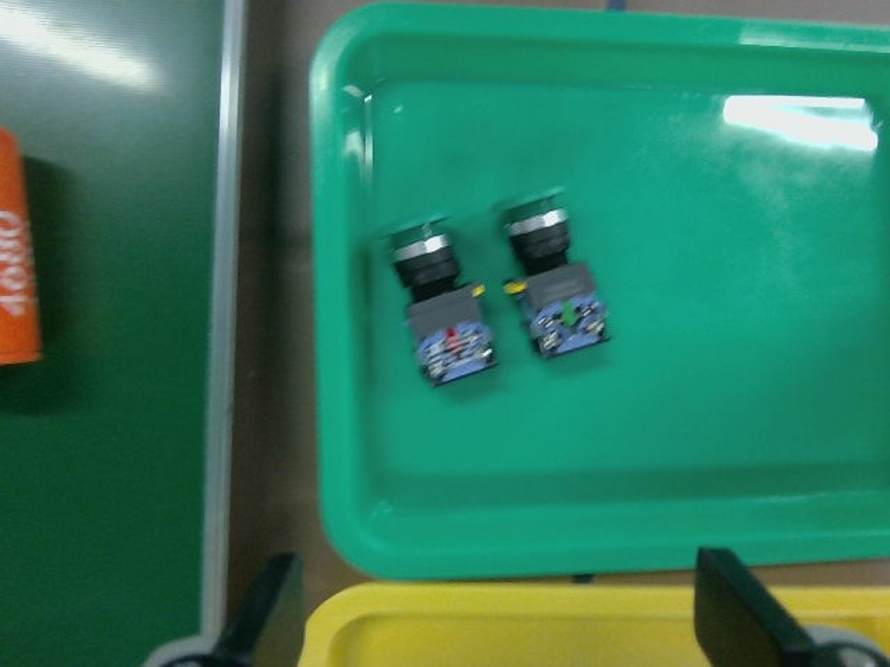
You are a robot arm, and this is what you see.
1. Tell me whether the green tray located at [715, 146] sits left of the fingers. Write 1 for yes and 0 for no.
0
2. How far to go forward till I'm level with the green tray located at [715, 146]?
0.185 metres
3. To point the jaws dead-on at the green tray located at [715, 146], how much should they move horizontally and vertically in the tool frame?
0.126 metres right; 0.139 metres up
